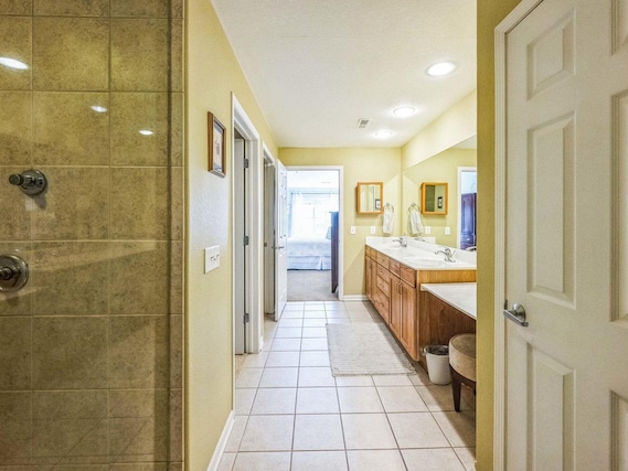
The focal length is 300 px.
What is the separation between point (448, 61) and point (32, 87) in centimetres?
230

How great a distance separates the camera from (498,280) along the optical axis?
4.02 feet

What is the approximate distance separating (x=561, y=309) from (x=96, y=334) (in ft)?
5.42

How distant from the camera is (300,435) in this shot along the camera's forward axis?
1761 millimetres

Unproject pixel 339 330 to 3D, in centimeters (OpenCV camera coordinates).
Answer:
(29, 107, 340)

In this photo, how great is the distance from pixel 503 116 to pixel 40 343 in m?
2.02

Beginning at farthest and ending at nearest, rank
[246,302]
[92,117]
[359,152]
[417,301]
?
1. [359,152]
2. [246,302]
3. [417,301]
4. [92,117]

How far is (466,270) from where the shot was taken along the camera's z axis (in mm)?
2394

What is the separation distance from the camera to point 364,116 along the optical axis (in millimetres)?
3212

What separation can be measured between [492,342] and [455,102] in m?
2.32

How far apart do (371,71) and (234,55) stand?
98cm

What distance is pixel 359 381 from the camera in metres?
2.35

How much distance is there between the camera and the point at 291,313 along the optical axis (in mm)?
4093

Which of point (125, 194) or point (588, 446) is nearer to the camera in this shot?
point (588, 446)

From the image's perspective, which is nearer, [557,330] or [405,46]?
[557,330]

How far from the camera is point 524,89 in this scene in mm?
1075

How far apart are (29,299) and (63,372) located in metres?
0.31

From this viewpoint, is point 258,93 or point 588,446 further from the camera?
point 258,93

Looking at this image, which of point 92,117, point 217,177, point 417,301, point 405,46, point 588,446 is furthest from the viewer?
point 417,301

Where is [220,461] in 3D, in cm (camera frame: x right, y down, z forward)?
(-49, 118, 158)

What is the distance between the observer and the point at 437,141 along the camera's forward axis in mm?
3201

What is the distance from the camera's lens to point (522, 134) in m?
1.09

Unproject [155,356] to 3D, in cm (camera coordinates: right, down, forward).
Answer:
(-63, 48, 121)
